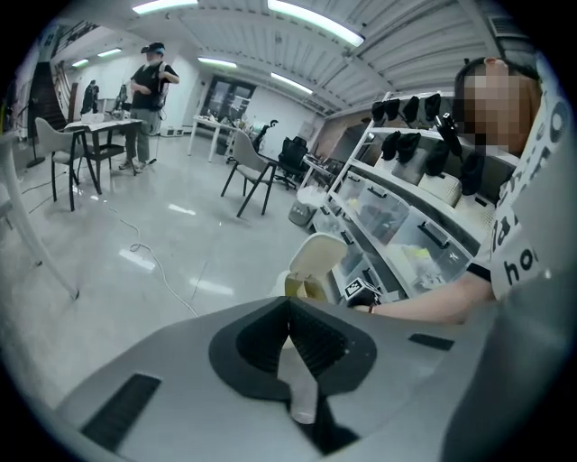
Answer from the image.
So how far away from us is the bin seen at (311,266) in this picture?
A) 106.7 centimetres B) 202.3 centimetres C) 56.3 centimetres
C)
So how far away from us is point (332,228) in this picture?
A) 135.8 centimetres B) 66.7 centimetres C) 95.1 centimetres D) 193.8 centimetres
A)
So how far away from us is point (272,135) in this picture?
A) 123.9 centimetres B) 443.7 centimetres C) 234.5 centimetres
B)
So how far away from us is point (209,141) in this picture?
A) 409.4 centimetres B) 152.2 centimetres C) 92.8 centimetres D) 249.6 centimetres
A)
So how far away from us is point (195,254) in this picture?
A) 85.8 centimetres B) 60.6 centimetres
A)
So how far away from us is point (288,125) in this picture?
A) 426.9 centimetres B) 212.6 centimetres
A)
